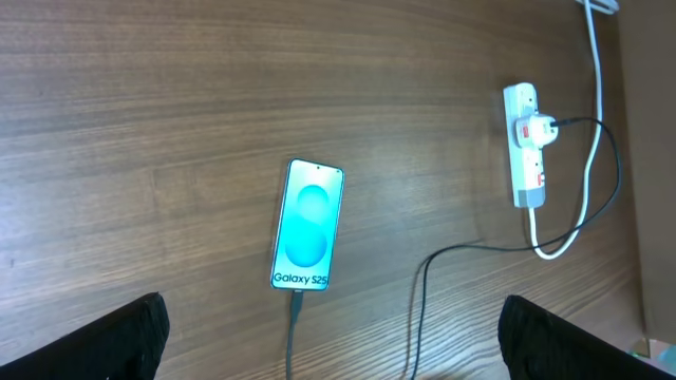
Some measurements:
Left of the end effector or right of it, where's the phone at pixel (313, 189)?
Answer: left
Moving forward 40 cm along where it's aimed, does the hand stay short of the phone at pixel (313, 189)? Answer yes or no.
Answer: no
